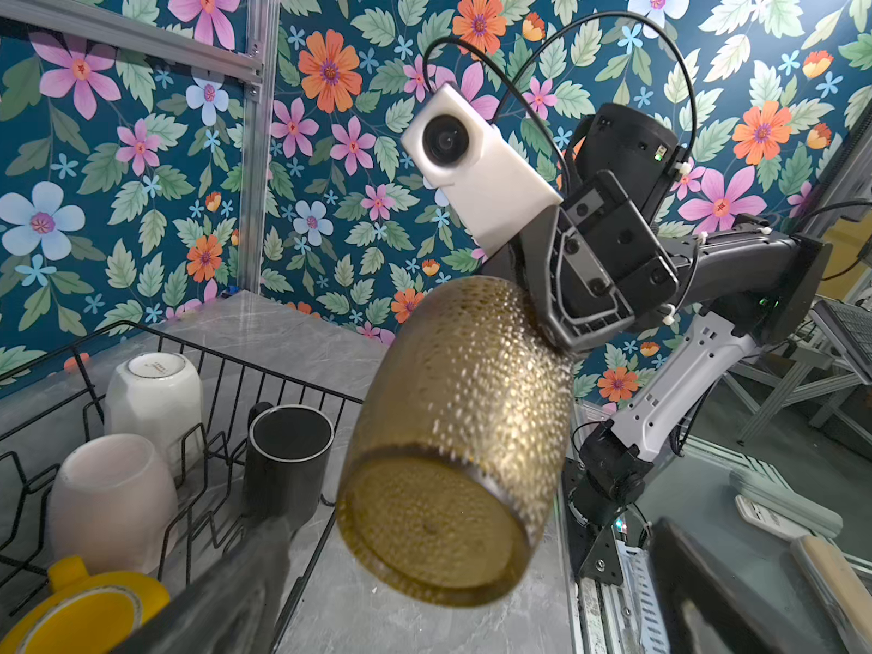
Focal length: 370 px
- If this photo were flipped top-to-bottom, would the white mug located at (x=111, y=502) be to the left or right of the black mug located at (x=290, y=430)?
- Left.
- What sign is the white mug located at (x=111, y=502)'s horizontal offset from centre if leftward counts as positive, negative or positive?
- Positive.
